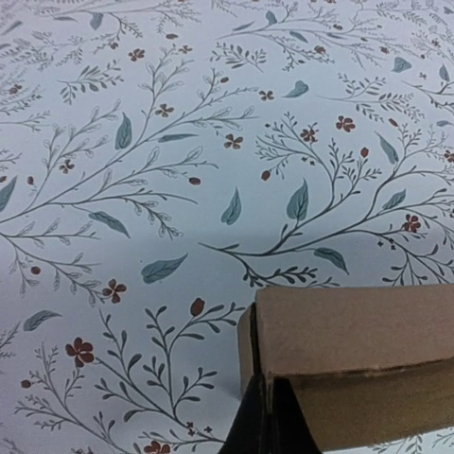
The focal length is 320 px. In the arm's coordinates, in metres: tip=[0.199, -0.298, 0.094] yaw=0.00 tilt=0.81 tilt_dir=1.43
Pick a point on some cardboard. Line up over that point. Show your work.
Cardboard: pixel (383, 364)
Going straight down, the gripper lands at: (246, 366)
Error right in the picture ≈ 0.023 m
Error up in the picture ≈ 0.009 m
Picture right, in the arm's axes = (cos(yaw), sin(yaw)) = (cos(0.00), sin(0.00)) = (1.000, 0.000)
Picture up, in the arm's axes = (-sin(yaw), cos(yaw)) = (0.000, 1.000)
Move = error right * picture right + error up * picture up = 0.023 * (1.000, 0.000) + 0.009 * (0.000, 1.000) = (0.023, 0.009) m
Goal = tip + move = (0.199, -0.298) + (0.023, 0.009) = (0.222, -0.289) m
Length of the move = sqrt(0.023^2 + 0.009^2) = 0.025 m
Lined up before the move (within 0.02 m)? 0.025 >= 0.02, so no
